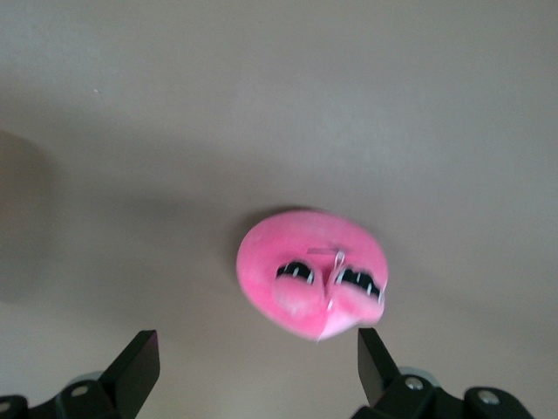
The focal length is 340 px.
nearer to lens (point column 493, row 207 / the toy seen at column 309, row 271) - The toy seen at column 309, row 271
point column 440, row 152 camera depth - 45.4 cm
depth to point column 20, row 182 - 47.6 cm
